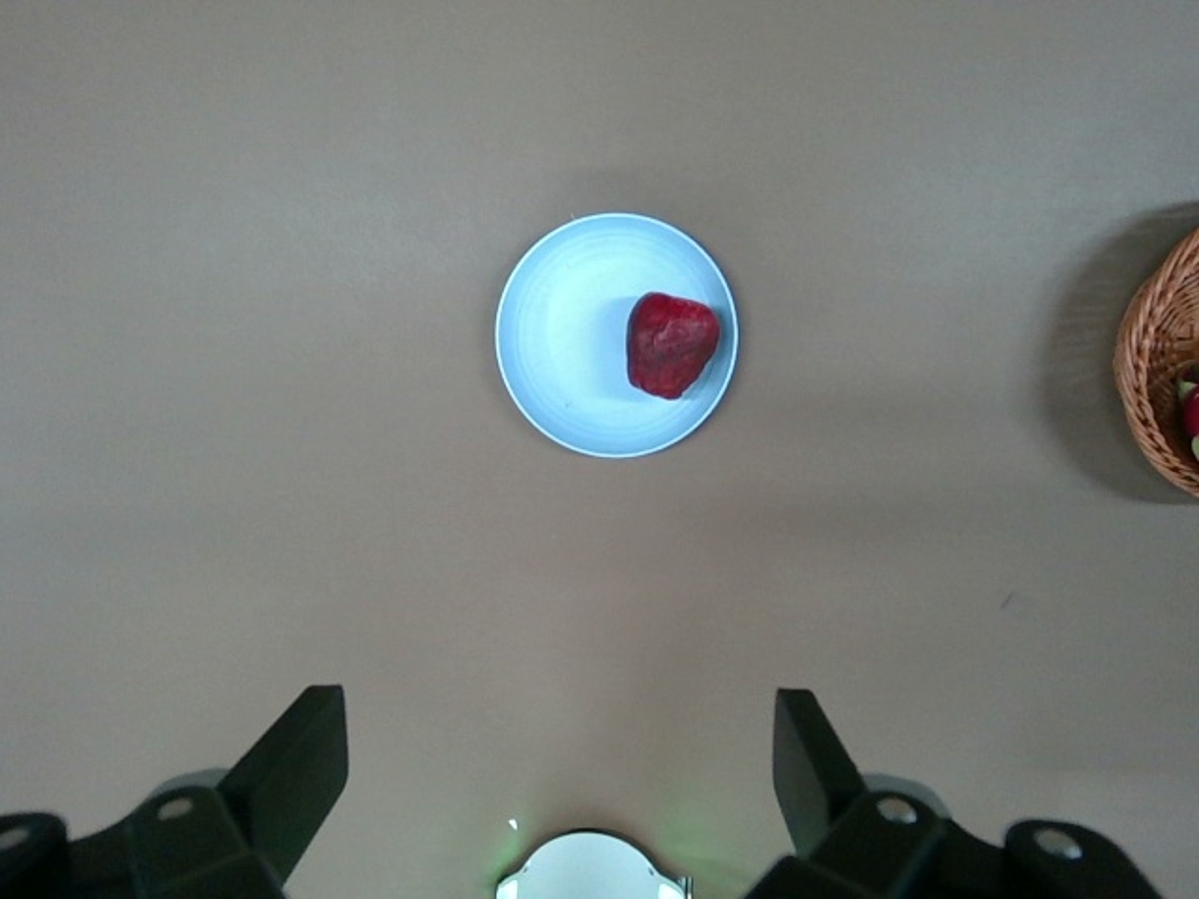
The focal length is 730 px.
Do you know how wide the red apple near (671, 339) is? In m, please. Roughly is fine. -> 0.07 metres.
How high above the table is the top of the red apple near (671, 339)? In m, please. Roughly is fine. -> 0.05 metres.
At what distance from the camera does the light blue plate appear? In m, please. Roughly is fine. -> 0.62 metres.
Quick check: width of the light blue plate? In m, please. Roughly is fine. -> 0.20 metres.
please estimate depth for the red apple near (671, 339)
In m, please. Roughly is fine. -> 0.57 metres.
